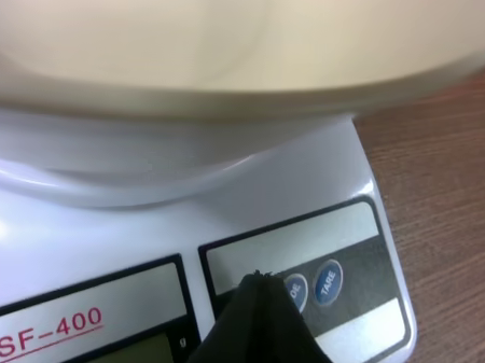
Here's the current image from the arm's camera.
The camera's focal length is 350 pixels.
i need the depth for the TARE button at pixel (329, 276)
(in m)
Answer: 0.117 m
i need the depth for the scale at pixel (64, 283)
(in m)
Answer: 0.086 m
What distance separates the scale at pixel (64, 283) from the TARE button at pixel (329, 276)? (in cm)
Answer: 7.8 cm
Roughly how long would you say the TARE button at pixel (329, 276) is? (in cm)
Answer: 1.4 cm
